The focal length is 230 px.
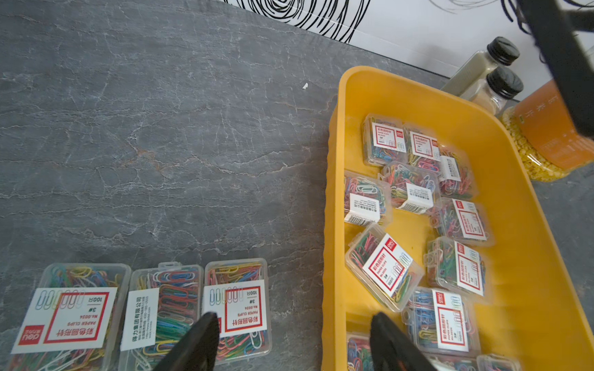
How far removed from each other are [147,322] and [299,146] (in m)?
0.22

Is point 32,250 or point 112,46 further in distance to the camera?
point 112,46

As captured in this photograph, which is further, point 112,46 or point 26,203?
point 112,46

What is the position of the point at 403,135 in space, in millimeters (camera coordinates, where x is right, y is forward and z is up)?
(144, 313, 63)

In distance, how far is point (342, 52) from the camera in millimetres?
408

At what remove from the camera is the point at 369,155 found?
29.5 cm

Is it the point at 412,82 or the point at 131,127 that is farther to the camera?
the point at 412,82

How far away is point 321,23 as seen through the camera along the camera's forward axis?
17.13 inches

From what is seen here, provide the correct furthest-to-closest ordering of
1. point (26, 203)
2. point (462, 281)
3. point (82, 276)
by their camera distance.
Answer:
point (462, 281), point (26, 203), point (82, 276)

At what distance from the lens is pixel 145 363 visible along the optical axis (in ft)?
0.51

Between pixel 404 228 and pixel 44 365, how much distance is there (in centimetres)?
32.6

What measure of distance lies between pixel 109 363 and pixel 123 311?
30 mm

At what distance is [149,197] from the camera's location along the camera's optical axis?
221 millimetres

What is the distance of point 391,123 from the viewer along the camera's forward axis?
0.32m

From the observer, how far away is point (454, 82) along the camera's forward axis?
15.70 inches

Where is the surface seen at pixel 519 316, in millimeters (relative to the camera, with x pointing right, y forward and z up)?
(241, 247, -133)

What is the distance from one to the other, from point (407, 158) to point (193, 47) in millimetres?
323

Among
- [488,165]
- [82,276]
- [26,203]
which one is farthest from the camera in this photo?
[488,165]

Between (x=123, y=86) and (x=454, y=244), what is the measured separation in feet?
1.35

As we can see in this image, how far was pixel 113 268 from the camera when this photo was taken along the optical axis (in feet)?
0.56

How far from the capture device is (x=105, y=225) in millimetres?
201

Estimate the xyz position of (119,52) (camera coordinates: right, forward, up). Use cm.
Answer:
(-21.6, 28.1, 15.2)

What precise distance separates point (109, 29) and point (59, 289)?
0.967 ft
